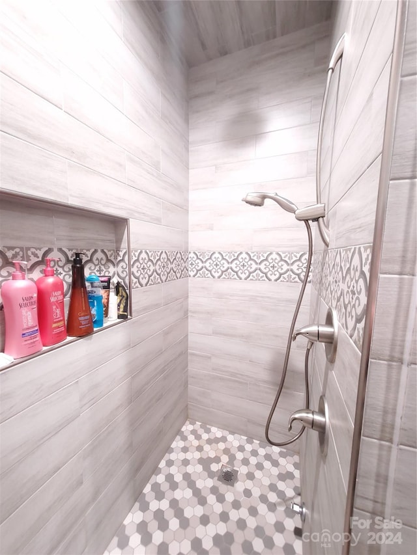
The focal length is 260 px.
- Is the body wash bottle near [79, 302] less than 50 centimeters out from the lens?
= no
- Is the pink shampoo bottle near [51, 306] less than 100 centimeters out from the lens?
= yes
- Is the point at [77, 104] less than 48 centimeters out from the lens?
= no
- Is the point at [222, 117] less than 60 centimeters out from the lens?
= no
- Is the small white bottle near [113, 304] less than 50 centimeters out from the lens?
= no
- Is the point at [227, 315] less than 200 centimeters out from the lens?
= yes
